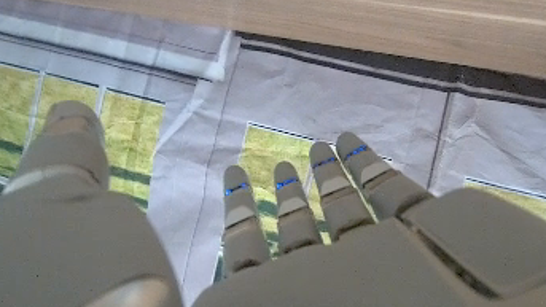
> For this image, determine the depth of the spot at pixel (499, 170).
47.7 cm
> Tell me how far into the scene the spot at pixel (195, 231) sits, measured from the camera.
58.3 cm
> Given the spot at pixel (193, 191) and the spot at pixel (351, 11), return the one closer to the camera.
The spot at pixel (351, 11)
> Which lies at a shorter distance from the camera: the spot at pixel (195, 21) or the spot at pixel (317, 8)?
The spot at pixel (317, 8)
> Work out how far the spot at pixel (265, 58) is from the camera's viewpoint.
58.0 cm
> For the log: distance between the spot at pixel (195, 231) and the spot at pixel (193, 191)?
5.9 cm
